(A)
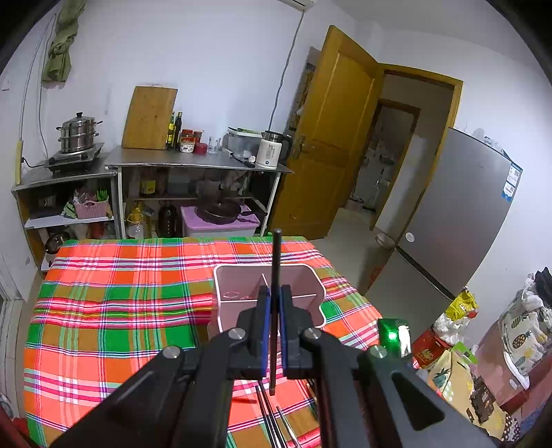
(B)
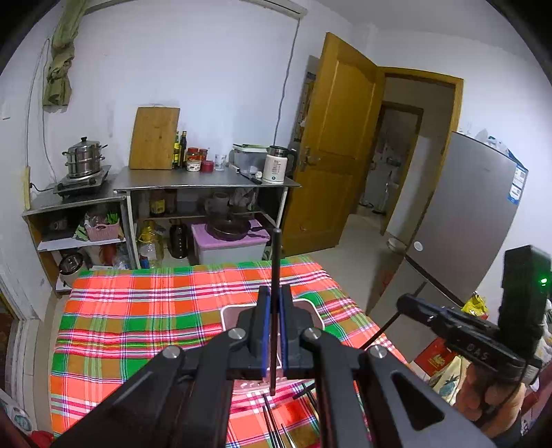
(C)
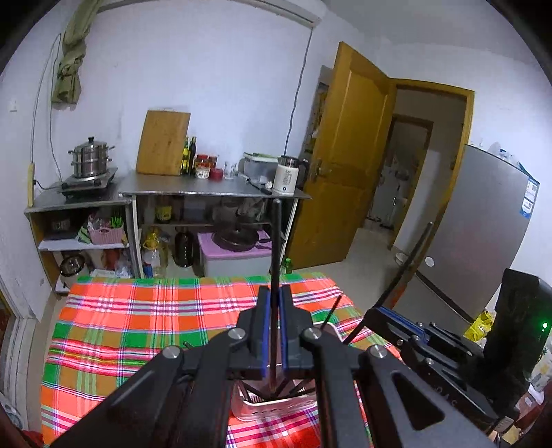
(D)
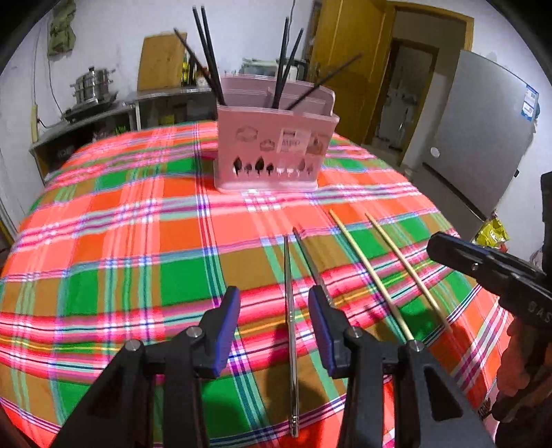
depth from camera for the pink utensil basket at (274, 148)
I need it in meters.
0.24 m.
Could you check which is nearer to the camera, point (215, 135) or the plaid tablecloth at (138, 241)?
The plaid tablecloth at (138, 241).
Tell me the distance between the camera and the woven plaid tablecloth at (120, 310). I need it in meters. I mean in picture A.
0.28 m.
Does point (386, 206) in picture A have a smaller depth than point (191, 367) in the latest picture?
No.
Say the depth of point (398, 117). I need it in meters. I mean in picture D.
2.93 m.
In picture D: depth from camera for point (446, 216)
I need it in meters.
0.82 m.
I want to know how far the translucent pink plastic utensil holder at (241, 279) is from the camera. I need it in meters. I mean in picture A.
0.29 m.
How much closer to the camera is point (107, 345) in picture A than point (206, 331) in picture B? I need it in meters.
0.16 m.
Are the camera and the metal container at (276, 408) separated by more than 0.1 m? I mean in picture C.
Yes.
